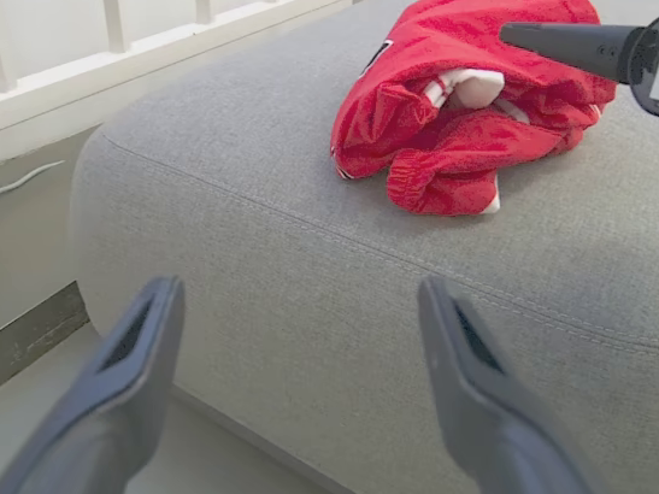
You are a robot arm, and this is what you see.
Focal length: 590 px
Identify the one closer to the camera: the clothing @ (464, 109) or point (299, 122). the clothing @ (464, 109)
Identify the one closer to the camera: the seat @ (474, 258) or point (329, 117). the seat @ (474, 258)
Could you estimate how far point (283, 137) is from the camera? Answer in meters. 0.456 m
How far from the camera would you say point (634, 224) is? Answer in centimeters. 39.4 cm
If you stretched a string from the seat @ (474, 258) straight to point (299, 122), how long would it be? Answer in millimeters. 182 mm
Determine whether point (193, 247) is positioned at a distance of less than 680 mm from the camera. yes
